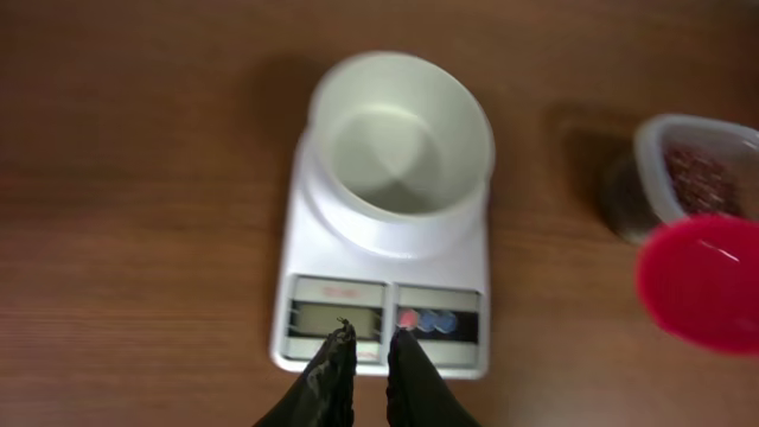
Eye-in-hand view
Q: I need to line up with the scale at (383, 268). How far sideways in centimeters?
A: right by 0.3 centimeters
Q: I need to line up with the grey LCD display. How far sideways?
[A] right by 4.2 centimeters
[B] left by 4.2 centimeters
A: B
Q: Tool tip moves 5.7 centimeters along its heading. Still short of the grey LCD display afterwards?
[A] No
[B] Yes
A: B
Q: After going 34 centimeters forward, am I still short of the scale?
[A] No
[B] Yes
A: A
